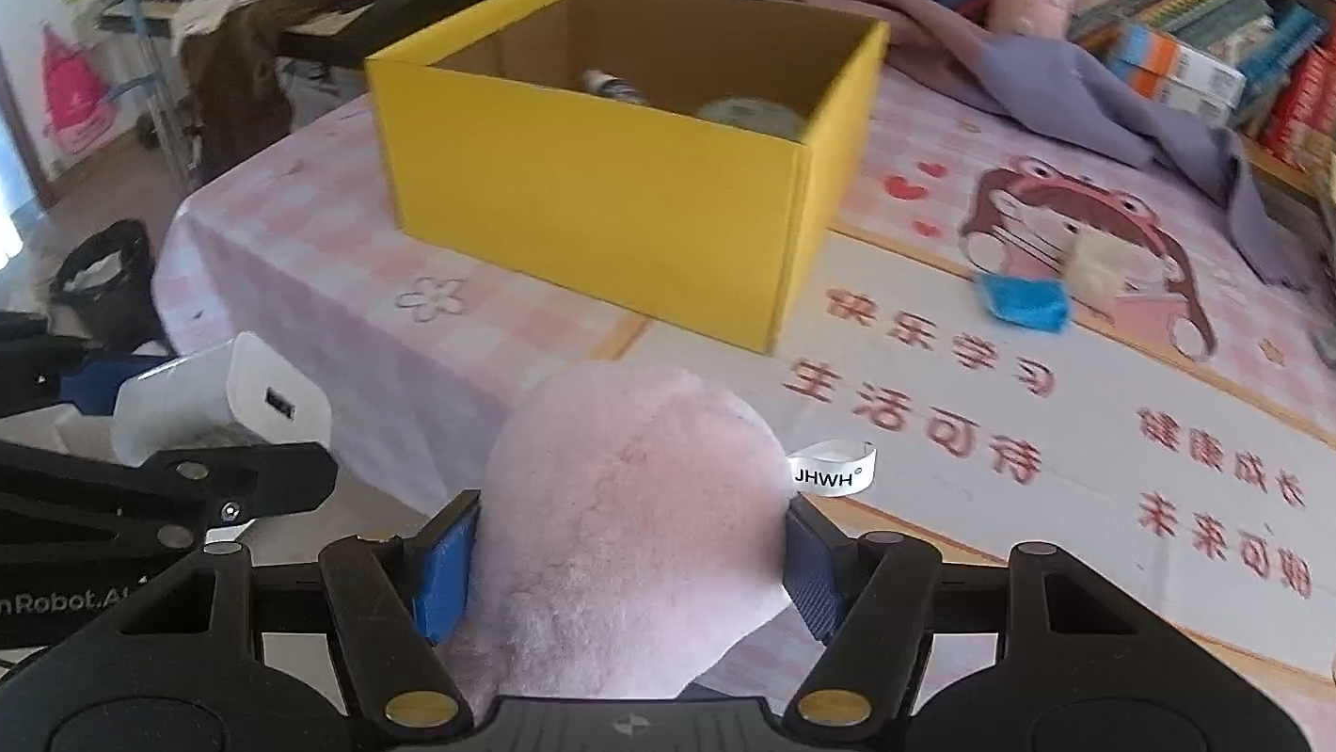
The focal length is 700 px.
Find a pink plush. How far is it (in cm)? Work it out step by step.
Location: (637, 490)
Endpoints: (477, 535), (783, 550)
Size in pixels = sqrt((783 - 477)**2 + (550 - 535)**2) = 306 px
True size ~ 5.5 cm
Depth = focal length * true size / size in pixels = 700 * 5.5 / 306 = 12.6 cm
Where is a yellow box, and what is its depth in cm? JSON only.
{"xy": [668, 214], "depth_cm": 31.8}
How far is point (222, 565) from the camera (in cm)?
7.6
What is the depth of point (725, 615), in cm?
11.5
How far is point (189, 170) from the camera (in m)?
1.097
